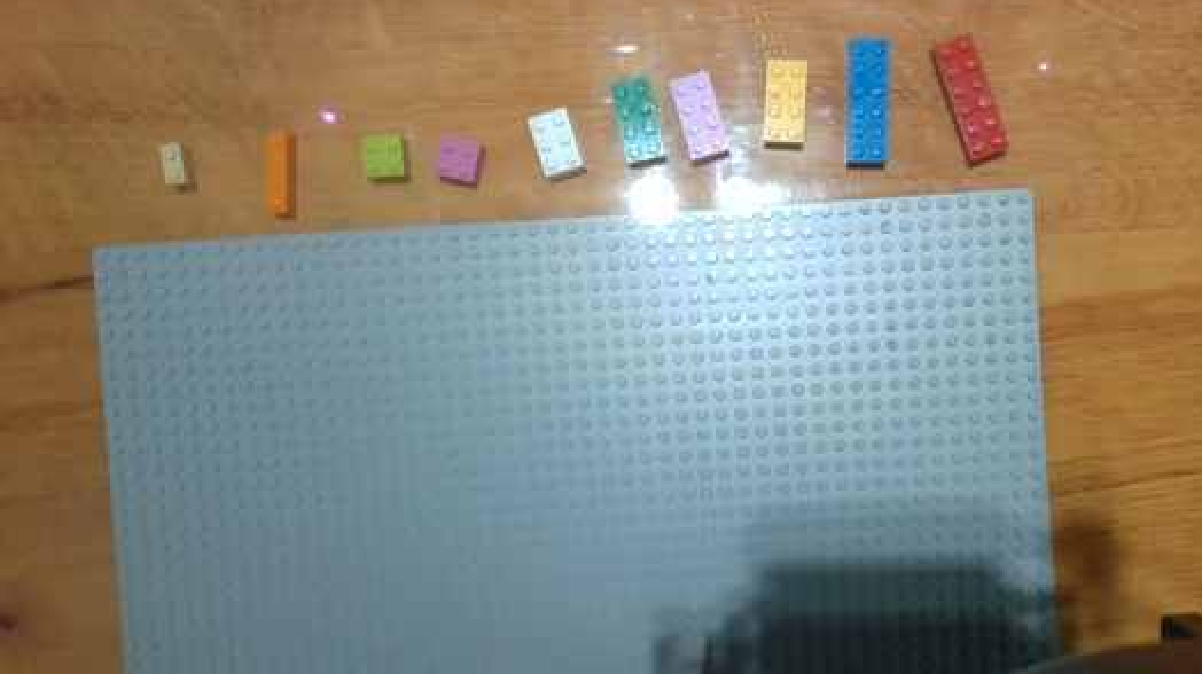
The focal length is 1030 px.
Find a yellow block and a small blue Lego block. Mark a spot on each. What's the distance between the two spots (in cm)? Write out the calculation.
Yellow block: at (787, 69), depth ≈ 41.8 cm
Small blue Lego block: at (868, 53), depth ≈ 41.7 cm
Difference in the image plane ≈ 3.3 cm
Depth difference = 41.8 − 41.7 = 0.1 cm
Distance = √(difference in the image plane² + depth difference²) = √(3.3² + 0.1²) = 3.3 cm
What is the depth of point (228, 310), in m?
0.426
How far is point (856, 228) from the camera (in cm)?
42.4
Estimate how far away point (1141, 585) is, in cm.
42.8
